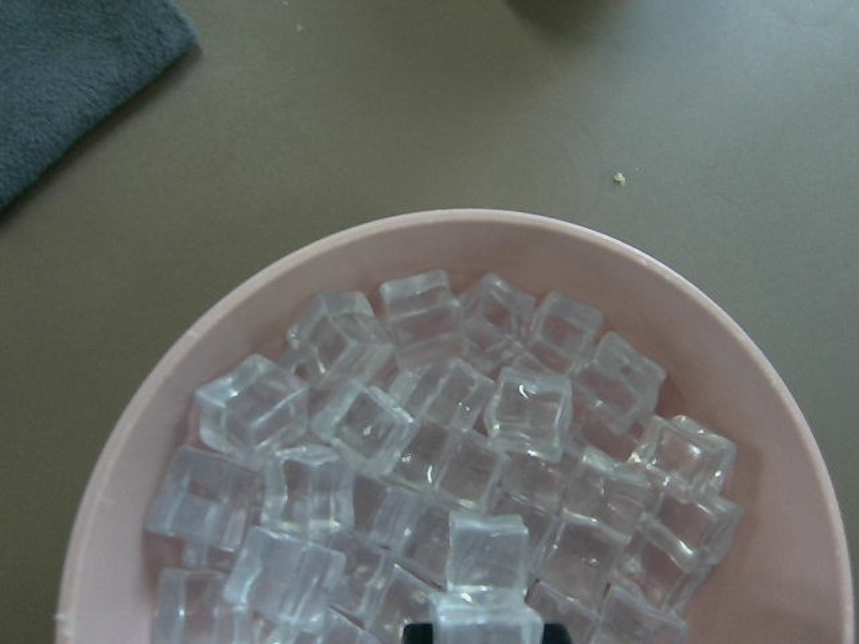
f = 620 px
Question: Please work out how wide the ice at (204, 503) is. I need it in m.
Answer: 0.026 m

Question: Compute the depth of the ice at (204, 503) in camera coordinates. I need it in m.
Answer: 0.173 m

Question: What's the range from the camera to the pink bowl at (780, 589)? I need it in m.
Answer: 0.184 m

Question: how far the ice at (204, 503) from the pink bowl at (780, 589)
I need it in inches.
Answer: 6.7 in

